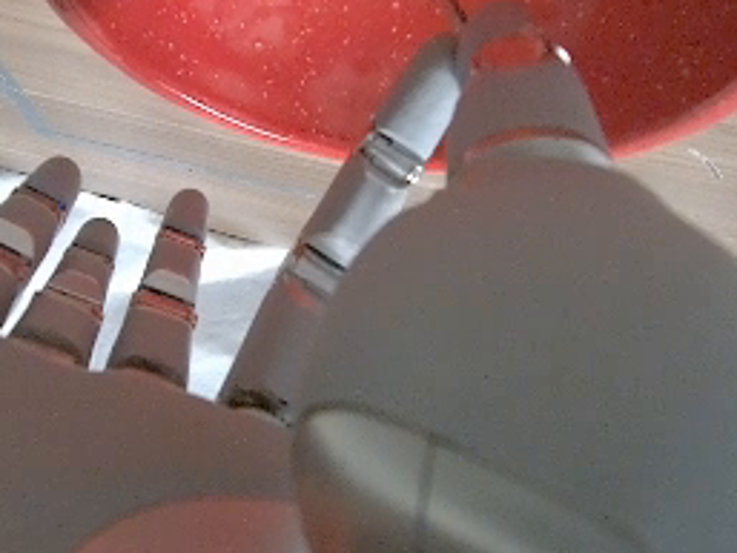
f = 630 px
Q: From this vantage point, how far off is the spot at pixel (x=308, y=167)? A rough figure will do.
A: 17 inches
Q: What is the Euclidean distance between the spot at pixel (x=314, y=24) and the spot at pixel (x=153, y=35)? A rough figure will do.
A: 2 inches
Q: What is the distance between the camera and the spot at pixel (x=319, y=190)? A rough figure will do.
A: 19 inches
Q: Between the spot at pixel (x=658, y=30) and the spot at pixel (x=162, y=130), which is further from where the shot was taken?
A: The spot at pixel (x=162, y=130)
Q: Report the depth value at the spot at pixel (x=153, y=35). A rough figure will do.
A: 7 inches
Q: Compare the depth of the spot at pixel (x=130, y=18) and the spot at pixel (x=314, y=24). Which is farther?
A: The spot at pixel (x=314, y=24)
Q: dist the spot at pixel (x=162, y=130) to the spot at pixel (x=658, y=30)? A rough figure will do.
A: 12 inches
